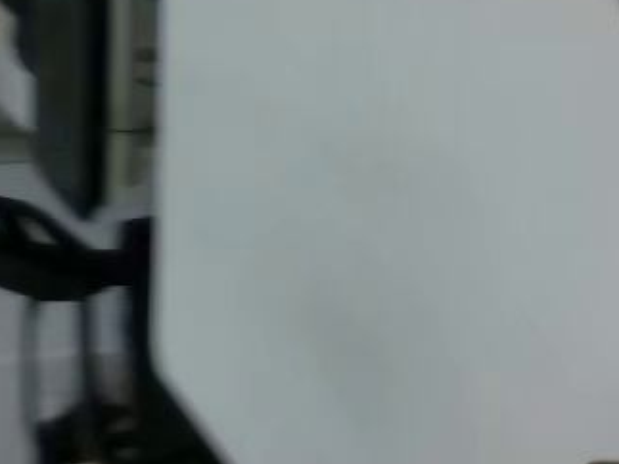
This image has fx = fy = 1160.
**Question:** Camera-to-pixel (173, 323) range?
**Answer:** 762 mm or so.

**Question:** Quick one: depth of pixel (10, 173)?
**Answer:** Estimated at 2814 mm.

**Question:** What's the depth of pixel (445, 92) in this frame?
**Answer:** It's roughly 427 mm from the lens.

